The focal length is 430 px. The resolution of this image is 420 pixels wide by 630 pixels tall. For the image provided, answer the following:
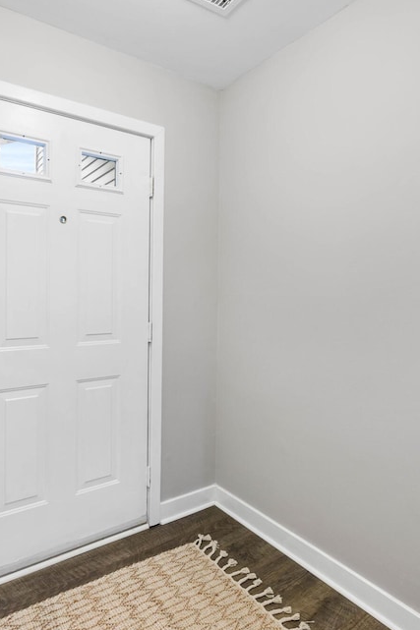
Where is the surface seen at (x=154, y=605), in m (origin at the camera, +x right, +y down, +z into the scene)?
(-0.23, 1.18, 1.84)

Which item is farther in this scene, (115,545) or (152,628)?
(115,545)

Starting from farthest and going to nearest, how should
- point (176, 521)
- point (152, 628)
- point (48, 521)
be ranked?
point (176, 521), point (48, 521), point (152, 628)

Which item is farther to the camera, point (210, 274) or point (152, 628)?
point (210, 274)

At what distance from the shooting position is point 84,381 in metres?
2.13

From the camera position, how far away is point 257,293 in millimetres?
2380

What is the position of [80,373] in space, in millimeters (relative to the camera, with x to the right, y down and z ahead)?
(-638, 284, 2110)

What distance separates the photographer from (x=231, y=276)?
2.55 metres

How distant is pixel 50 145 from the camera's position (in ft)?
6.35

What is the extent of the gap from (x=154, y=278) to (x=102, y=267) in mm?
310

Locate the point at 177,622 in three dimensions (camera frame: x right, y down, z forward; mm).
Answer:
(-132, 1190, 1764)

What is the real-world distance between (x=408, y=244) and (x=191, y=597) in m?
1.69

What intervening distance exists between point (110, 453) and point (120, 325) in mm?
652

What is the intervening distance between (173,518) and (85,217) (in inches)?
67.3

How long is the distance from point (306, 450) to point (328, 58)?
1.81 metres

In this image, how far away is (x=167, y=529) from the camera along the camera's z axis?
7.84 ft

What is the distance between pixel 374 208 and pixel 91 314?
1.37 meters

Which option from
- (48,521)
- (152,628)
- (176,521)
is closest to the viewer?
(152,628)

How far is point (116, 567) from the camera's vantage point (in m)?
2.05

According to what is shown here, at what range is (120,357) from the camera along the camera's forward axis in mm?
2244

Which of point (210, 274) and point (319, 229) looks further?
point (210, 274)

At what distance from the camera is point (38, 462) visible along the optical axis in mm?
2004

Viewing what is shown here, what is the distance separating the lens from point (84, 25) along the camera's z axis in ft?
6.24
